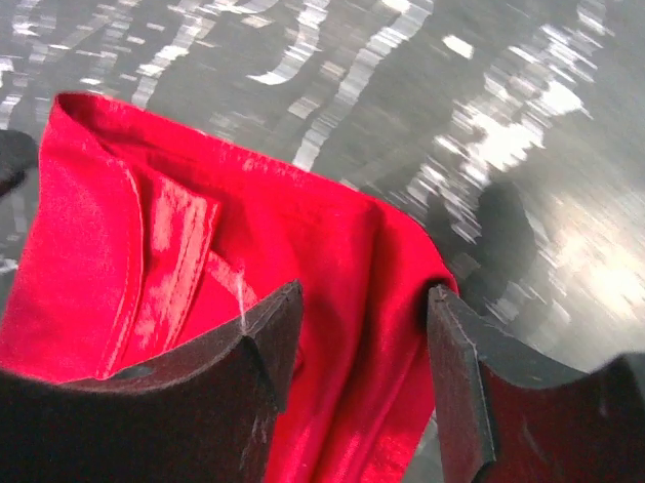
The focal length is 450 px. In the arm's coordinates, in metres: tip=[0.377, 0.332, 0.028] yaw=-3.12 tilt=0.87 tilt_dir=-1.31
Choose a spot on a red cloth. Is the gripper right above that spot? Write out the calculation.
Red cloth: at (179, 218)
Spot straight below the gripper: (364, 292)
Gap right in the picture ≈ -0.071 m
Gap up in the picture ≈ 0.026 m
Picture right, in the arm's axes = (cos(yaw), sin(yaw)) = (cos(-3.12), sin(-3.12)) = (-1.000, -0.022)
Picture up, in the arm's axes = (-sin(yaw), cos(yaw)) = (0.022, -1.000)
Move = gap right * picture right + gap up * picture up = -0.071 * (-1.000, -0.022) + 0.026 * (0.022, -1.000) = (0.072, -0.024) m
Goal = tip + move = (0.377, 0.332) + (0.072, -0.024) = (0.449, 0.308) m
Distance to move = sqrt(0.072^2 + (-0.024)^2) = 0.076 m
Lined up (within 0.02 m)? 0.076 >= 0.02, so no
